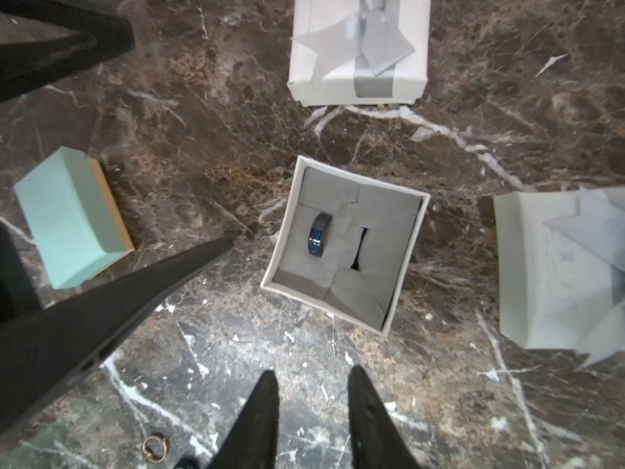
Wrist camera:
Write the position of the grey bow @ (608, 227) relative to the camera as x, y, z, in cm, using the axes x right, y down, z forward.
(13.7, -0.3, 12.1)
